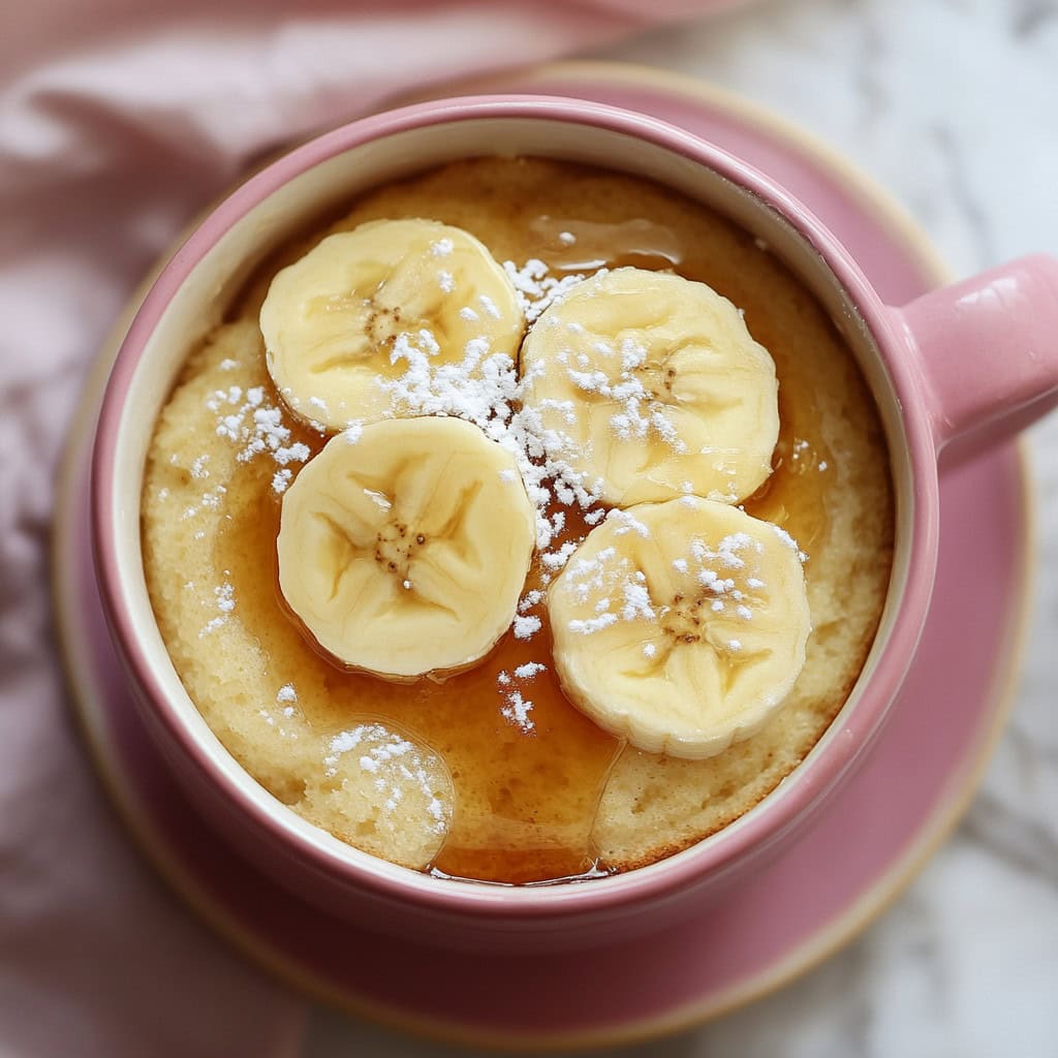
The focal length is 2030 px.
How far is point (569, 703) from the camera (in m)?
0.251
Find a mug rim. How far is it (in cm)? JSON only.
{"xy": [725, 837], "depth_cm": 24.0}
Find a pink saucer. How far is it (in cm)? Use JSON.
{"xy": [744, 915], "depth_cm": 28.9}
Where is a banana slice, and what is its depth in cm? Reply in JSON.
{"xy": [406, 547], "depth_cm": 25.3}
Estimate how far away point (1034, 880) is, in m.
0.321
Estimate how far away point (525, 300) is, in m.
0.262
